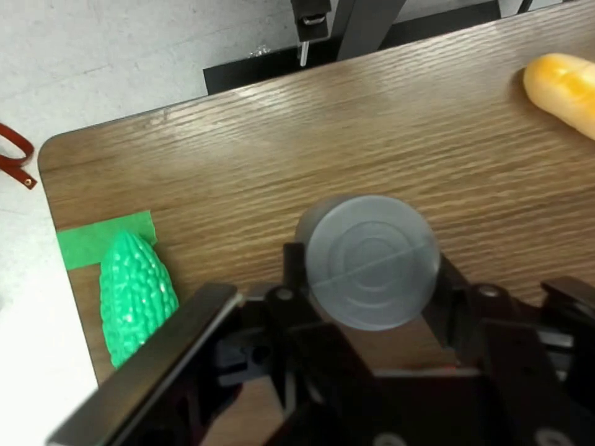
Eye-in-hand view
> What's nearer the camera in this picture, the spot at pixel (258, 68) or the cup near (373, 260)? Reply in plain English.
Checking the spot at pixel (258, 68) against the cup near (373, 260), the one with less depth is the cup near (373, 260).
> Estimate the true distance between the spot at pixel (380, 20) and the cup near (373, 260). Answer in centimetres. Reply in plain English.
The 3D distance between the spot at pixel (380, 20) and the cup near (373, 260) comes to 64.6 cm.
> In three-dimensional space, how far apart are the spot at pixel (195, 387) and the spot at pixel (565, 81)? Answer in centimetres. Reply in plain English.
The direct distance between the spot at pixel (195, 387) and the spot at pixel (565, 81) works out to 24.7 cm.
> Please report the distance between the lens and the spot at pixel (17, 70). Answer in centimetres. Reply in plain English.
The estimated depth of the spot at pixel (17, 70) from the camera is 95.1 cm.
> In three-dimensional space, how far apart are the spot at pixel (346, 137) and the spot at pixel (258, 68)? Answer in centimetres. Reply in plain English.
The segment joining the spot at pixel (346, 137) and the spot at pixel (258, 68) has a length of 72.1 cm.
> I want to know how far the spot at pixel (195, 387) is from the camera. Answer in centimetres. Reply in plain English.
The estimated depth of the spot at pixel (195, 387) from the camera is 9.7 cm.
